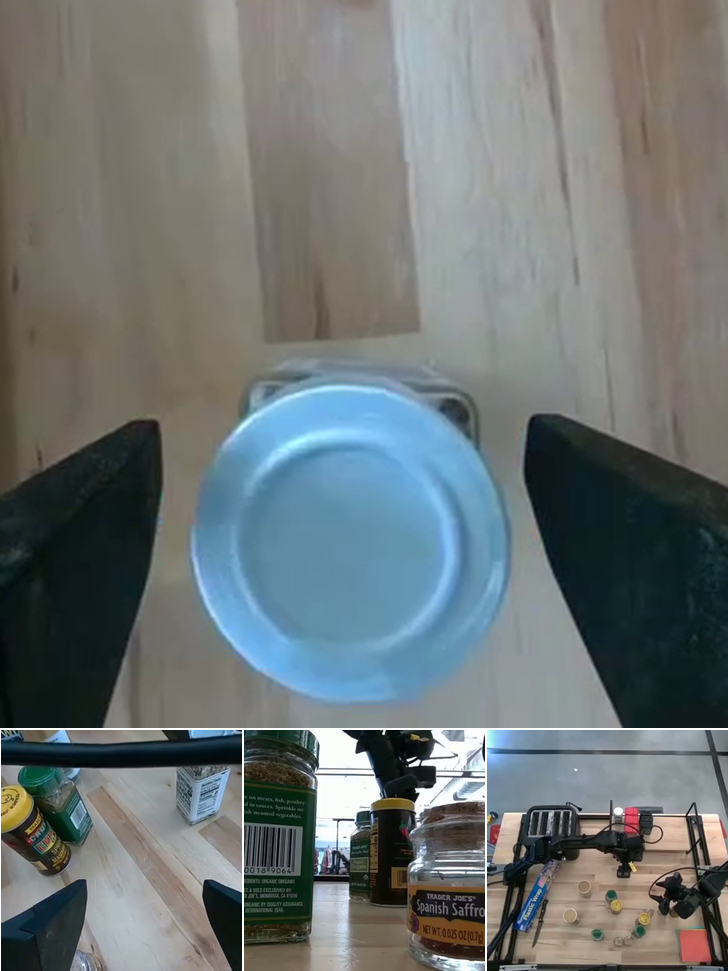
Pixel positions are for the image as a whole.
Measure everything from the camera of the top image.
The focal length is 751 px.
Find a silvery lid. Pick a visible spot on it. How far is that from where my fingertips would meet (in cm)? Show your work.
Where the fingertips would meet: pixel (349, 449), depth: about 11.0 cm
Silvery lid: pixel (350, 567), depth: about 10.5 cm
Forward = object depth - fingertip depth = 10.5 - 11.0 = -0.5 cm
Right of the fingertips: about 0.0 cm
Down from the fingertips: about 1.6 cm
Straight-line distance = sqrt(forward^2 + right^2 + down^2) = sqrt((-0.5)^2 + 0.0^2 + 1.6^2) = 1.7 cm
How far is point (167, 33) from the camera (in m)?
0.213
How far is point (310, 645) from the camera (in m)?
0.106
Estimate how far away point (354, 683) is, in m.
0.106
